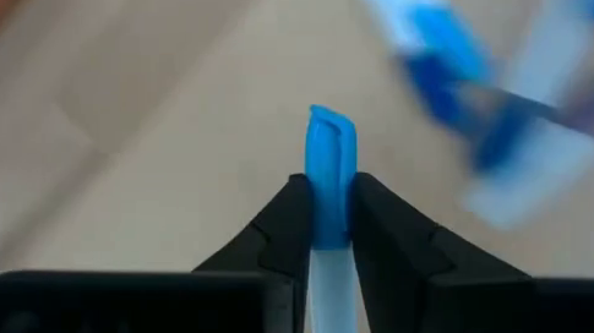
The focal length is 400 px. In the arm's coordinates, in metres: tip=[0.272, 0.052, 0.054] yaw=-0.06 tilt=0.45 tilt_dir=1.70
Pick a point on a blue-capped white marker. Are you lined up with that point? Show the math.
Blue-capped white marker: pixel (331, 143)
Spot straight below the gripper: (317, 180)
Gap right in the image ≈ 0.004 m
Gap up in the image ≈ 0.012 m
Image right, in the arm's axes = (cos(yaw), sin(yaw)) = (cos(-0.06), sin(-0.06)) = (0.998, -0.060)
Image up, in the arm's axes = (-sin(yaw), cos(yaw)) = (0.060, 0.998)
Move = gap right · image right + gap up · image up = 0.004 · (0.998, -0.060) + 0.012 · (0.060, 0.998) = (0.005, 0.012) m
Goal = tip + move = (0.272, 0.052) + (0.005, 0.012) = (0.277, 0.064) m
Length of the move = √(0.005² + 0.012²) = 0.013 m
Lined up (within 0.02 m)? 0.013 < 0.02, so yes
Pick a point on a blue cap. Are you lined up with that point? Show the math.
Blue cap: pixel (331, 203)
Spot straight below the gripper: (317, 180)
Gap right in the image ≈ 0.004 m
Gap up in the image ≈ -0.002 m
Image right, in the arm's axes = (cos(yaw), sin(yaw)) = (cos(-0.06), sin(-0.06)) = (0.998, -0.060)
Image up, in the arm's axes = (-sin(yaw), cos(yaw)) = (0.060, 0.998)
Move = gap right · image right + gap up · image up = 0.004 · (0.998, -0.060) + (-0.002) · (0.060, 0.998) = (0.004, -0.002) m
Goal = tip + move = (0.272, 0.052) + (0.004, -0.002) = (0.276, 0.050) m
Length of the move = √(0.004² + (-0.002)²) = 0.004 m
Lined up (within 0.02 m)? 0.004 < 0.02, so yes
